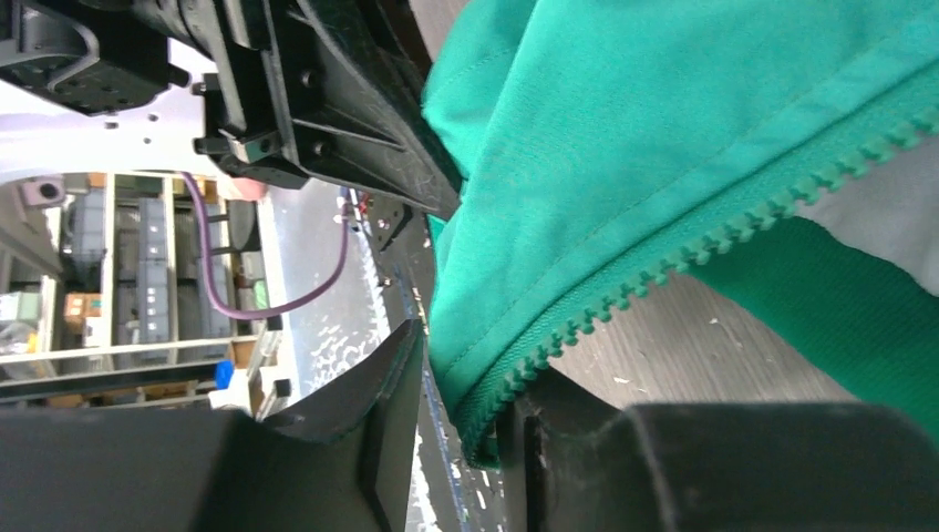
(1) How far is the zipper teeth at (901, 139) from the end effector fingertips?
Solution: about 11.1 cm
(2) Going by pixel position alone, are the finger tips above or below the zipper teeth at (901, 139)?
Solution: below
